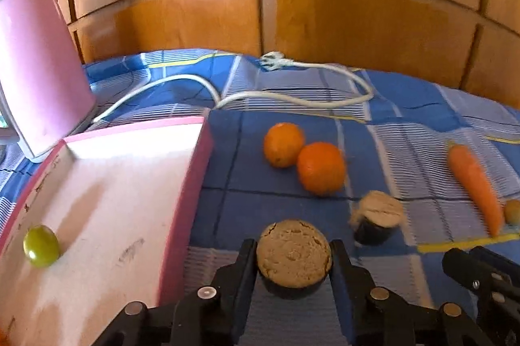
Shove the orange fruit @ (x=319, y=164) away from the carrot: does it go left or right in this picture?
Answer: Left.
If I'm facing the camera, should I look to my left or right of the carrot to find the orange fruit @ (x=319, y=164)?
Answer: Right.
